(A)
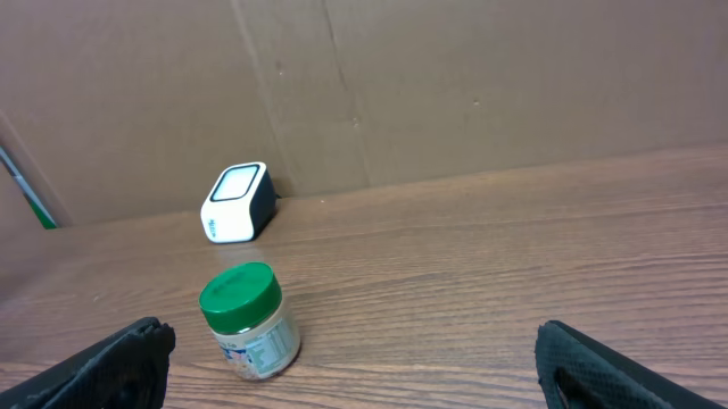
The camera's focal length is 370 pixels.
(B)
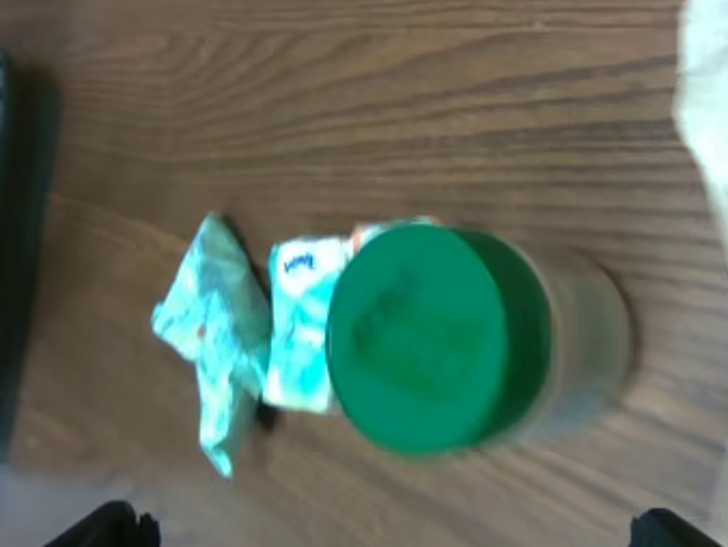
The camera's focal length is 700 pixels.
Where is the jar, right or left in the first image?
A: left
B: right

A

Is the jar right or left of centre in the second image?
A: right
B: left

A

